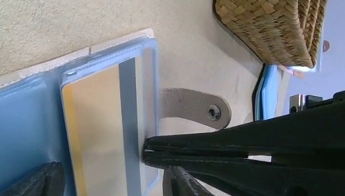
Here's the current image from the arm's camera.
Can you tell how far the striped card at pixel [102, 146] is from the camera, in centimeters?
Roughly 16 cm

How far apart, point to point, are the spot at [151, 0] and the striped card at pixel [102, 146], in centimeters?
Roughly 10 cm

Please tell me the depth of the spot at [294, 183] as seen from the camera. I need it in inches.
Roughly 6 in

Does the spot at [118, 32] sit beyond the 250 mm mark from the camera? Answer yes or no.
No

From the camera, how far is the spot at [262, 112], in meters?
Roughly 0.51 m

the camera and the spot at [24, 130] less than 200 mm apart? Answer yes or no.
Yes

